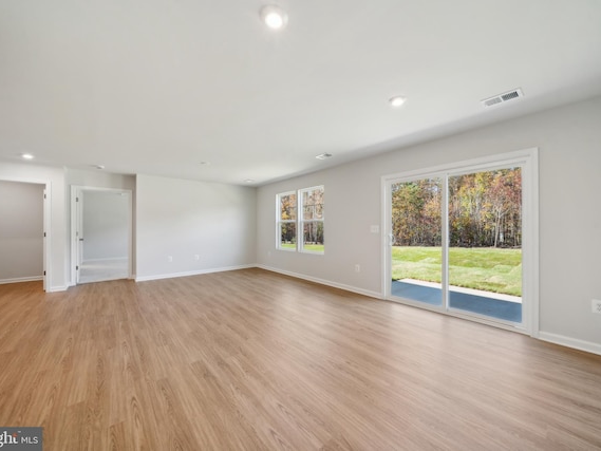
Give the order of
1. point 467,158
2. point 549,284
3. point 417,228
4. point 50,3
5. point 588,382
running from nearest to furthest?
point 50,3 → point 588,382 → point 549,284 → point 467,158 → point 417,228

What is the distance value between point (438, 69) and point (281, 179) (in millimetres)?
4539

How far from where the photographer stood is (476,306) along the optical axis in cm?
322

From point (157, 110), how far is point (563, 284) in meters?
4.43

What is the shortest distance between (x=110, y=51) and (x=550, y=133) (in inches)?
155

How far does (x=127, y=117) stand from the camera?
2.70m

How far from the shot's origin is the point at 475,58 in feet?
5.59

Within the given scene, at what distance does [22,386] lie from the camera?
188cm

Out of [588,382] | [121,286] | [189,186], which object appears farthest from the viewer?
[189,186]

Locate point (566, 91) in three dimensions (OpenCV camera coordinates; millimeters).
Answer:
(2357, -1185, 2102)

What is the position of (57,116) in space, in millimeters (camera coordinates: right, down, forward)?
(-2557, -1147, 2673)

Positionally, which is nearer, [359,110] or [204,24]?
[204,24]

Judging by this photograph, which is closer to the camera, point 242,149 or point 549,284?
point 549,284

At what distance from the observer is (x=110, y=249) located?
8.90 meters

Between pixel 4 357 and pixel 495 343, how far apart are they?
183 inches

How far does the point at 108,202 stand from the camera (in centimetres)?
882

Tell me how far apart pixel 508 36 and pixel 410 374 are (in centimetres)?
246

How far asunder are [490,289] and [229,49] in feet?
12.6

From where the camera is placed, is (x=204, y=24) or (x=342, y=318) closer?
(x=204, y=24)

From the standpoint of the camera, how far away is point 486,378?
6.16ft

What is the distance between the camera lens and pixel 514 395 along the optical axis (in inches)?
66.0

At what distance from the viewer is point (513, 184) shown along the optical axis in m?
2.76

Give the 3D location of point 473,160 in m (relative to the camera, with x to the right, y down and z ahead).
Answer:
(2.15, -0.81, 2.98)
